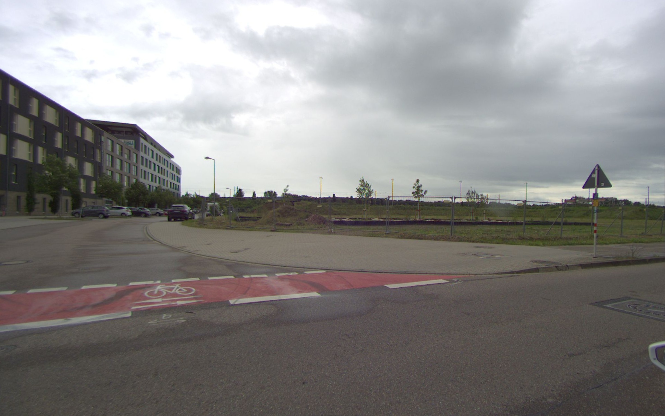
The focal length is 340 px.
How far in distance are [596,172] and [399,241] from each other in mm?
6752

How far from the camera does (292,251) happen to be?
10555mm

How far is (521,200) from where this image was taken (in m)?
16.5

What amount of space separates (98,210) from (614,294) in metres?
46.6

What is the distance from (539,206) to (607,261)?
54.5 m

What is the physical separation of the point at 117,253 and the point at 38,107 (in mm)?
52709

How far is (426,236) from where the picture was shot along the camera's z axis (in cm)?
1613

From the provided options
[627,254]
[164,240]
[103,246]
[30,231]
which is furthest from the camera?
[30,231]

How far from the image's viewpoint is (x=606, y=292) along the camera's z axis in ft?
20.3

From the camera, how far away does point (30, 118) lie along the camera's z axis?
148 ft

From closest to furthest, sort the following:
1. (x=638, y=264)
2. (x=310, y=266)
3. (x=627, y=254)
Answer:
(x=310, y=266) < (x=638, y=264) < (x=627, y=254)

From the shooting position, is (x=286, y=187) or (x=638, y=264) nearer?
(x=638, y=264)

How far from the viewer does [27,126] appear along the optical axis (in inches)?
1760

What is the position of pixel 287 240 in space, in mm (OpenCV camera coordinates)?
(-1980, 1182, 14177)

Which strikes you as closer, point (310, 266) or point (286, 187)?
point (310, 266)

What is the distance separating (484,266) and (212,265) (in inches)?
258

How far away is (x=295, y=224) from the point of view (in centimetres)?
2167

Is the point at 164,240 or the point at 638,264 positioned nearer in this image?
the point at 638,264

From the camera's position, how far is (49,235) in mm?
14596

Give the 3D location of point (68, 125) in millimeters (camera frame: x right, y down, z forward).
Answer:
(-42966, -13162, 54846)

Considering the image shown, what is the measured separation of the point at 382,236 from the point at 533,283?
9.16 m

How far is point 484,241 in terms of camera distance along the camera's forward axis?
548 inches

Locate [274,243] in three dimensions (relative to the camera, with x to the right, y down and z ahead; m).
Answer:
(-2.24, 1.19, 12.69)
